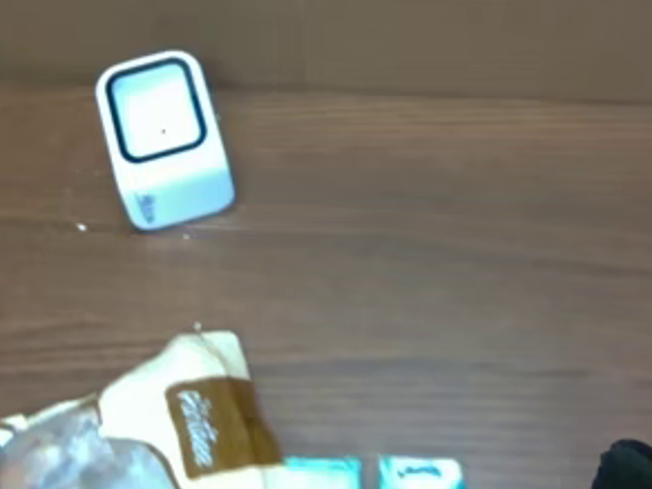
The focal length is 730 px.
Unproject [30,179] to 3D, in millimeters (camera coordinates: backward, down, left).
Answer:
(-639, -59, 272)

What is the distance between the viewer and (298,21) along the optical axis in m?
0.609

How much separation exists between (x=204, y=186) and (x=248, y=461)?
22.3cm

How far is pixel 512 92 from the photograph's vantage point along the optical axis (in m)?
0.653

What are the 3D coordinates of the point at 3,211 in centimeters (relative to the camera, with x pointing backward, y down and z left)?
(-62.2, -3.0, 28.9)

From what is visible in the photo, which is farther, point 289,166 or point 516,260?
point 289,166

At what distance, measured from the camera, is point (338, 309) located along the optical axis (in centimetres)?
56.0

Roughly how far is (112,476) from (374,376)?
0.193 metres

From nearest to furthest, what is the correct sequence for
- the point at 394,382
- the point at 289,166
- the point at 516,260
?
the point at 394,382, the point at 516,260, the point at 289,166

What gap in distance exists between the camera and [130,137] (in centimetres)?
56.5

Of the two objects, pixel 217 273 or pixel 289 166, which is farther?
pixel 289 166

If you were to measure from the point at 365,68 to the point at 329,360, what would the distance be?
0.267m

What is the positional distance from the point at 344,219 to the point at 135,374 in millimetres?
213

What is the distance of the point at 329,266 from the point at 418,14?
0.710 ft

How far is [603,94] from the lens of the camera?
2.106ft

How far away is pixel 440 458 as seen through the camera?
500mm

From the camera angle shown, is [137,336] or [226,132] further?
[226,132]

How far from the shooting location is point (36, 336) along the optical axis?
55.5 centimetres

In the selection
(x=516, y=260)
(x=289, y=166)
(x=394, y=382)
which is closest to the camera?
(x=394, y=382)

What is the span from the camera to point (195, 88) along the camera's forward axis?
57.7 cm

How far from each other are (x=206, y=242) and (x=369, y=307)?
0.145m

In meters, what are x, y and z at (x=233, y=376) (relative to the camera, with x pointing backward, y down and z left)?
(-0.504, 0.091, 0.065)

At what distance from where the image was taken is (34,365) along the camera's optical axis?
1.779 ft
